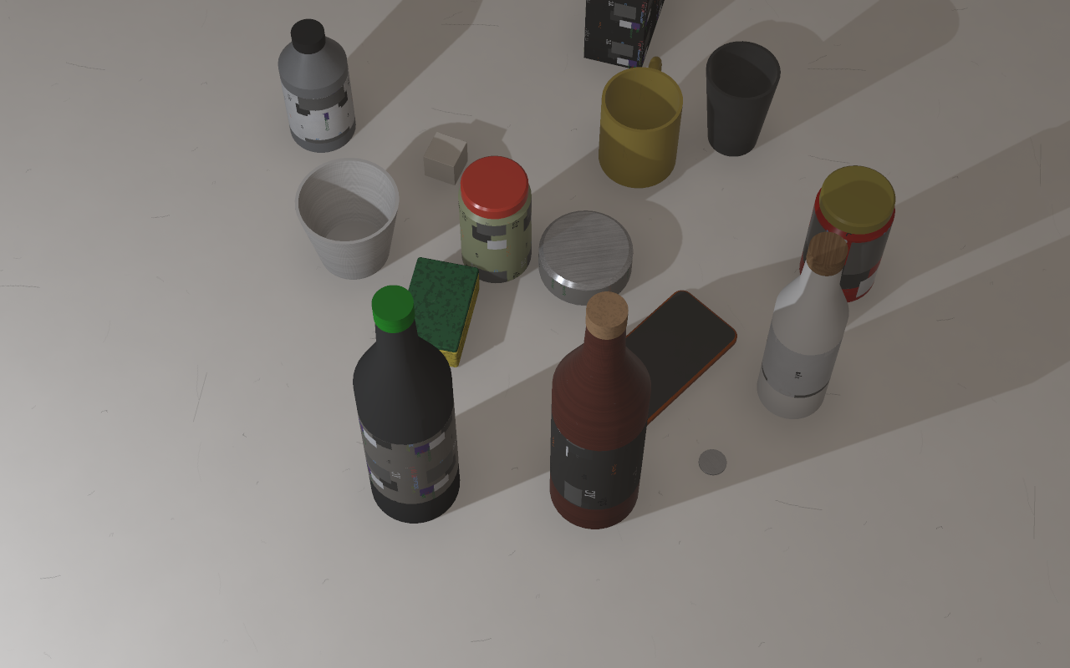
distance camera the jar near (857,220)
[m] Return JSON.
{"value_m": 1.53}

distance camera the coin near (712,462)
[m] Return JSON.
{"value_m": 1.56}

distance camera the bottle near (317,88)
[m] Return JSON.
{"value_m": 1.64}

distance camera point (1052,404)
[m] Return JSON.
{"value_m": 1.59}

